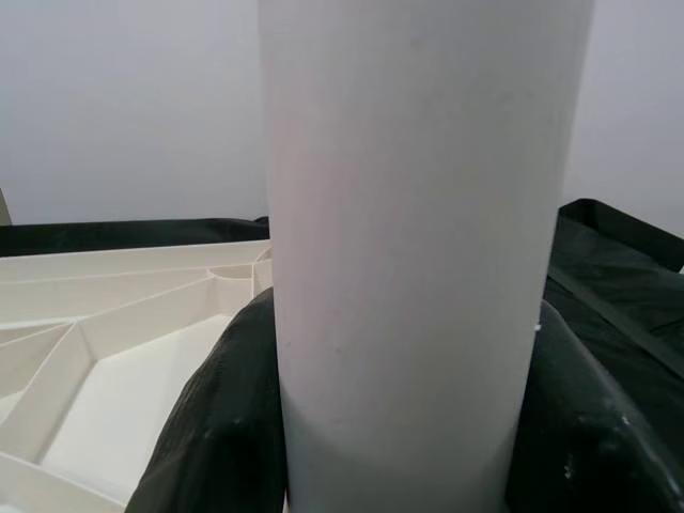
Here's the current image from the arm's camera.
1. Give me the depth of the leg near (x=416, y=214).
51 millimetres
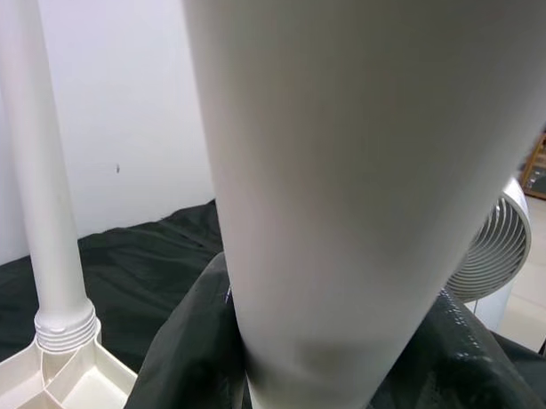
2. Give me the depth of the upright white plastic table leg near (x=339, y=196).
51 millimetres
